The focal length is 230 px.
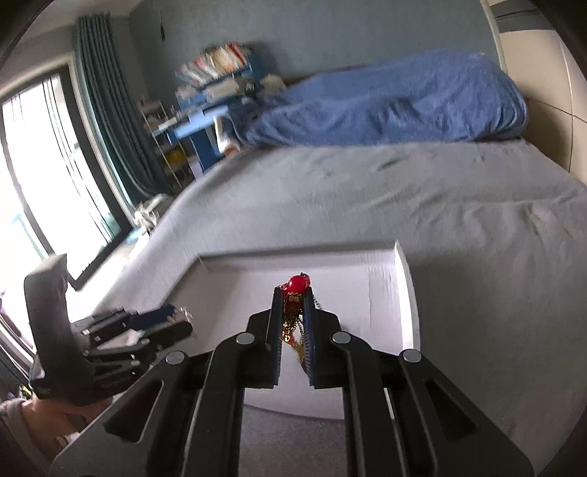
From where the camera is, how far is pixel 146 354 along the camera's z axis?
13.8 cm

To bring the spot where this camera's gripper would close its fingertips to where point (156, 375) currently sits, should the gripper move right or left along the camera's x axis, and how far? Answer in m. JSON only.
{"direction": "left", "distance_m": 0.046}

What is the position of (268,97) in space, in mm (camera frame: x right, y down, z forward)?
(-129, -822, 1105)

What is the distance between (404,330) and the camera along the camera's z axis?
18.0 cm

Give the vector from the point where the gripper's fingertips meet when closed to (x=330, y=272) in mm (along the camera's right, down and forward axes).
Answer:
(48, 2, 148)

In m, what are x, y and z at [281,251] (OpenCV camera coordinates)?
(-0.011, 0.013, 0.291)

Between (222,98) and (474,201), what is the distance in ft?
4.287

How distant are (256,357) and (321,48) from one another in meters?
1.785

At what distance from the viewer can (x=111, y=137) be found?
128.0cm

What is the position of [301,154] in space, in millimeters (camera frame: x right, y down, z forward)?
(37, -314, 776)

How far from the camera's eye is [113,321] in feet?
0.551

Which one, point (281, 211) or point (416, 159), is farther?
point (416, 159)

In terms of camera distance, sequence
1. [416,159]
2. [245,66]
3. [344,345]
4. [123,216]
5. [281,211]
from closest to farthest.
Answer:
[344,345] → [281,211] → [416,159] → [245,66] → [123,216]

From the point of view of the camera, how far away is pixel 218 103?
1160mm

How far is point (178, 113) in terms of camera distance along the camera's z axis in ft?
4.382

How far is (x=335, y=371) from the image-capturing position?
0.220ft

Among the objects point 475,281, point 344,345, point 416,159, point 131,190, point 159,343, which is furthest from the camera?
point 131,190

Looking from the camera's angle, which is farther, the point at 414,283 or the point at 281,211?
the point at 281,211

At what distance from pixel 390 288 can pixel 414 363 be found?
0.181 m

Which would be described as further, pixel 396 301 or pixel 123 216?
pixel 123 216

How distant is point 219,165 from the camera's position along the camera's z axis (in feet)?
2.678

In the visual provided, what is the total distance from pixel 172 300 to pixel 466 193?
53.6cm

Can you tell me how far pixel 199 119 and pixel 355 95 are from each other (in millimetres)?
1083

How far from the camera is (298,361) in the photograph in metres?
0.195

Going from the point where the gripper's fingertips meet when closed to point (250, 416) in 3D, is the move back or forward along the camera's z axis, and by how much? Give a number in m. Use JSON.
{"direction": "forward", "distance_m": 0.028}

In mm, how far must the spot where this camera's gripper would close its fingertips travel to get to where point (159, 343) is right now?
129

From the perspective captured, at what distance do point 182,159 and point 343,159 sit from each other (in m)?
1.923
